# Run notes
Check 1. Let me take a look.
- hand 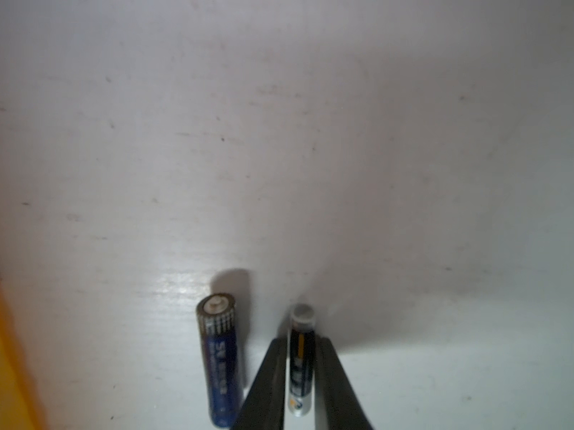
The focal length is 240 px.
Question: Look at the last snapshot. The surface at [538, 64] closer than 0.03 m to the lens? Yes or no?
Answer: No

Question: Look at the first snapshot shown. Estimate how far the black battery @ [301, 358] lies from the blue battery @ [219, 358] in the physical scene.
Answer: Approx. 0.029 m

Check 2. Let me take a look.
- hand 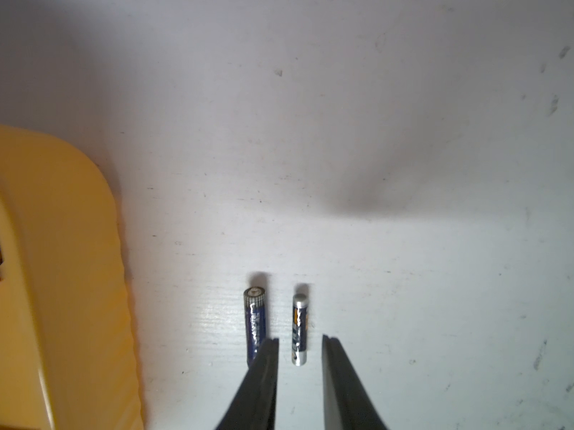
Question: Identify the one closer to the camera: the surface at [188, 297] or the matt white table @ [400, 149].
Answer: The matt white table @ [400, 149]

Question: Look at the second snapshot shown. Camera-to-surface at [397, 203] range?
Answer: Approx. 0.138 m

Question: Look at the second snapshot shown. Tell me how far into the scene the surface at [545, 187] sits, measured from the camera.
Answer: Approx. 0.132 m

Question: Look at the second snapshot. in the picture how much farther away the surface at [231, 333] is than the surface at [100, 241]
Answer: Approx. 0.030 m

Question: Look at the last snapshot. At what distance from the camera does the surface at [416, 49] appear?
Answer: Approx. 0.123 m

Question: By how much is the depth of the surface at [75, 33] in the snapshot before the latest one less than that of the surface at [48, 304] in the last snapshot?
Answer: 0.033 m

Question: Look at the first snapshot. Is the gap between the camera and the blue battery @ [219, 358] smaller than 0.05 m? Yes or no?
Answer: No

